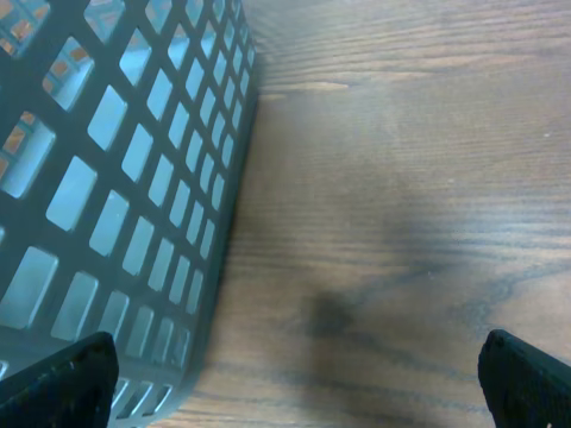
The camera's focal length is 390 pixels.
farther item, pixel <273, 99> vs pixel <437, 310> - Pixel <273, 99>.
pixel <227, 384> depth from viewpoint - 250 mm.
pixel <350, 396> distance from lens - 227 mm.
